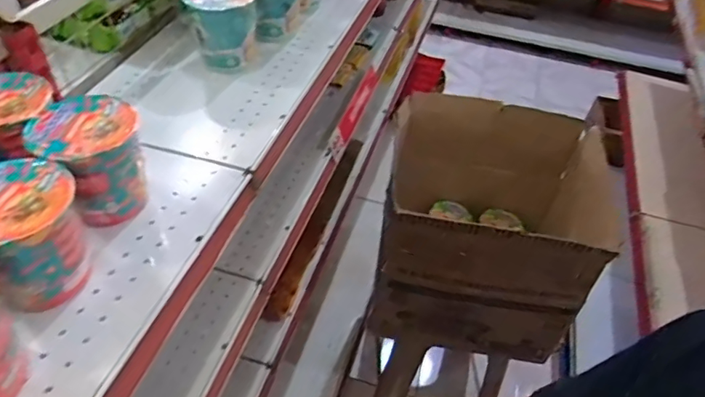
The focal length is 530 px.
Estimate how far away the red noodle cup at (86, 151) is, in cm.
56.6
